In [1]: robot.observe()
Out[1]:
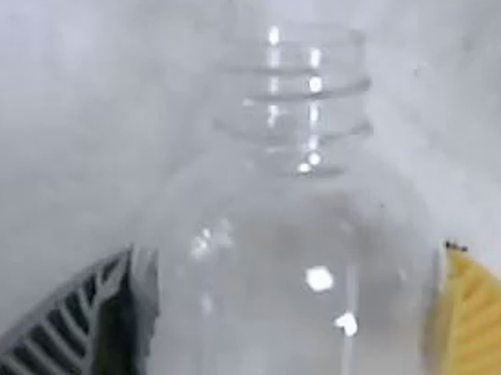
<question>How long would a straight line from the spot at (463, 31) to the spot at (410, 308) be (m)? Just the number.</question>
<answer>0.045</answer>
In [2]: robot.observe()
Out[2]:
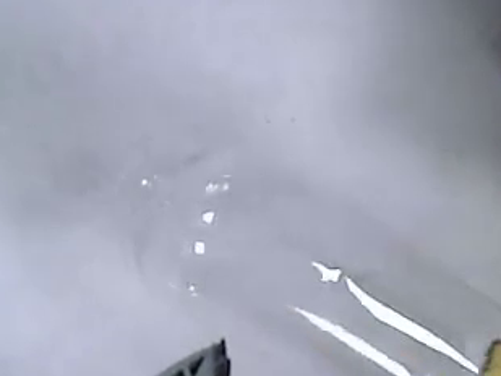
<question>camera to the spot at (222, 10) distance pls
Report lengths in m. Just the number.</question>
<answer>0.184</answer>
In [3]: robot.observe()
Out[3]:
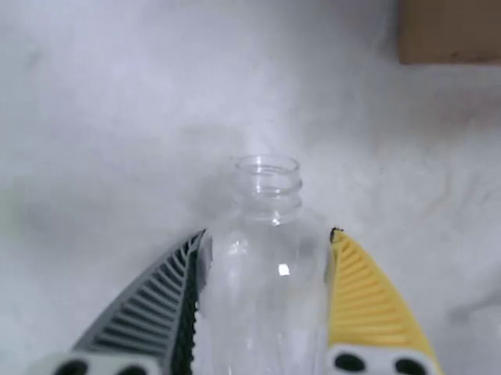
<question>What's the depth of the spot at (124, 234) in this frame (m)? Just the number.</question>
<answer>0.136</answer>
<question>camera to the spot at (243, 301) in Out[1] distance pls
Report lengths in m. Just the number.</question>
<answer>0.134</answer>
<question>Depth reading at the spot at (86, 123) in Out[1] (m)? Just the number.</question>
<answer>0.130</answer>
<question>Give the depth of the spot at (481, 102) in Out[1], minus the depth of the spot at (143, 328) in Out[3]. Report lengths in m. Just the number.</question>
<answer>0.032</answer>
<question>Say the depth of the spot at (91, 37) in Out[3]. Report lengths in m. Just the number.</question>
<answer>0.115</answer>
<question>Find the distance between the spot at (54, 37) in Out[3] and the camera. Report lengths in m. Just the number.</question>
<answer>0.115</answer>
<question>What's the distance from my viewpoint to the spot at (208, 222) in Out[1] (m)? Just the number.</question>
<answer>0.136</answer>
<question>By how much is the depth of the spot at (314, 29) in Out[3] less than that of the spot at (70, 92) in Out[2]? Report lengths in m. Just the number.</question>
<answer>0.071</answer>
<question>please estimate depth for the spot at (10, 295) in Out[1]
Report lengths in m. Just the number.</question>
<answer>0.141</answer>
